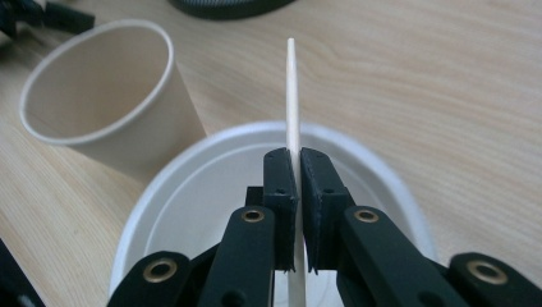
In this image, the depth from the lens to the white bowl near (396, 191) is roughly 11.7 cm.
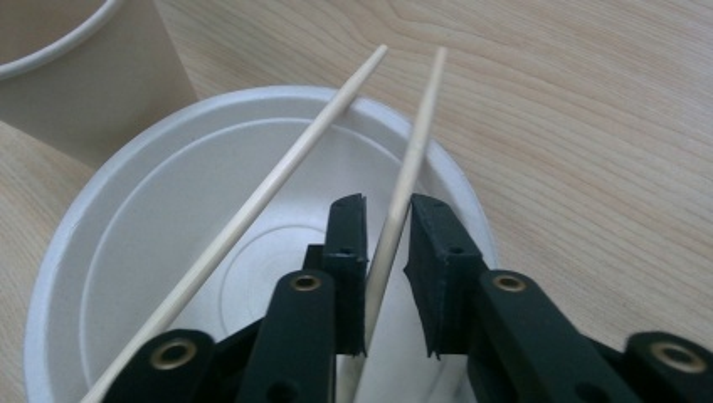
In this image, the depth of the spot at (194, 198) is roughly 14.3 cm.
